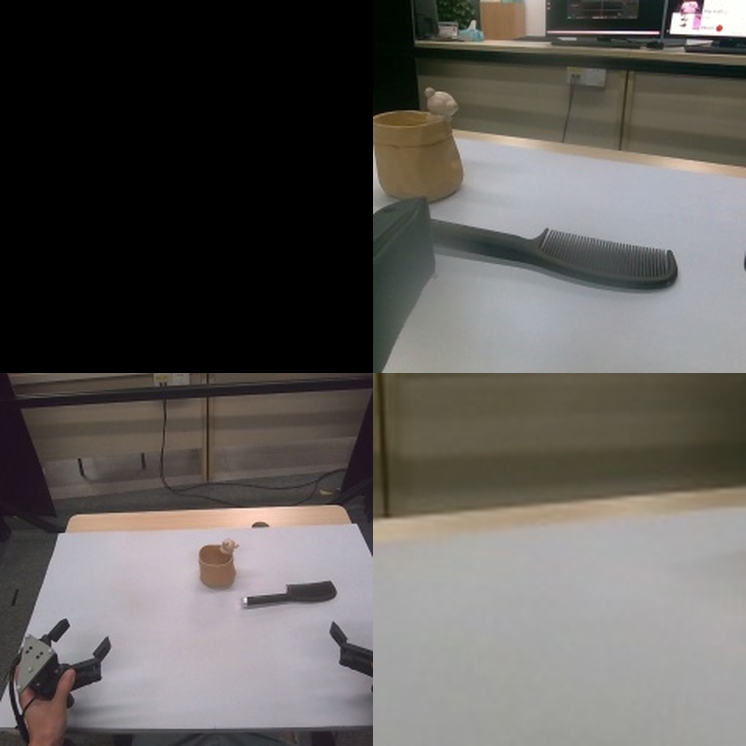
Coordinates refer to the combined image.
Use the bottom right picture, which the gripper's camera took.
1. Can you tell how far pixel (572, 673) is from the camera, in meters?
0.326 meters from the camera.
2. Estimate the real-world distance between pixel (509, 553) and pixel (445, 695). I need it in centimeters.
14.8 centimeters
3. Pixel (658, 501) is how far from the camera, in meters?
0.619 meters.
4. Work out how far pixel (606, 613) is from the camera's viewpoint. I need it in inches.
Pixel (606, 613) sits about 14.9 inches away.
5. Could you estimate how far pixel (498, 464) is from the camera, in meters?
Pixel (498, 464) sits about 1.643 meters away.
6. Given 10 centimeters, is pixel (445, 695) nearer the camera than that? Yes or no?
No
